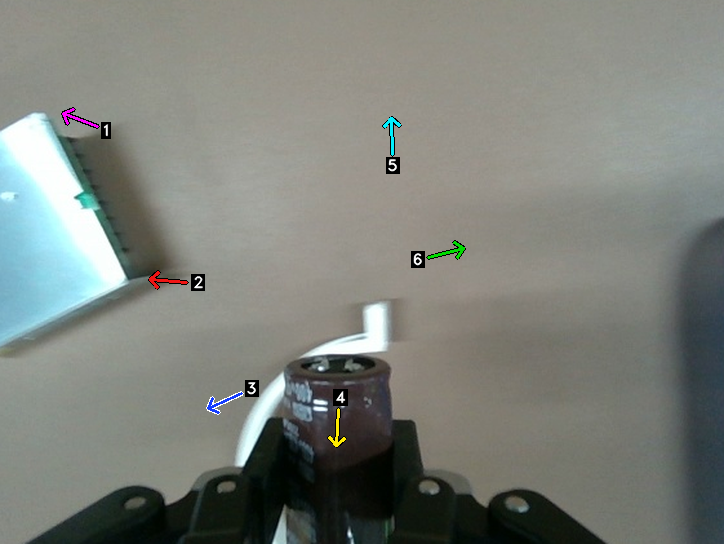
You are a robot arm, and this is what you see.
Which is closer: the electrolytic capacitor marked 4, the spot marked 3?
The electrolytic capacitor marked 4 is nearer the lens.
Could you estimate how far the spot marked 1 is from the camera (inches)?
Approximately 11.8 in.
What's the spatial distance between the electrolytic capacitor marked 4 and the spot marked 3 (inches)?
roughly 8.0 in
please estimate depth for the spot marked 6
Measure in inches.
I'd estimate 11.1 in.
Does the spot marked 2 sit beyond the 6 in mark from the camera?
Yes
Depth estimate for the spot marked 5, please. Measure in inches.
About 10.9 in from the camera.
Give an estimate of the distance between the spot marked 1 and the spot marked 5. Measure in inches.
About 7.7 in apart.
